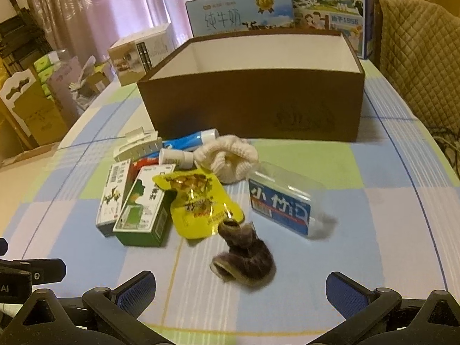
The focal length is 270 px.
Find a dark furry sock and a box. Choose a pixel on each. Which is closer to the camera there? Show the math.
Dark furry sock: at (245, 259), depth ≈ 24.0 cm
Box: at (259, 104), depth ≈ 35.7 cm
Comparison: 24.0 < 35.7
Closer: dark furry sock
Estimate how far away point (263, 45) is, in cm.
48.8
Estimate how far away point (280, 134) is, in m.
0.394
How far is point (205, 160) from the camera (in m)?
0.334
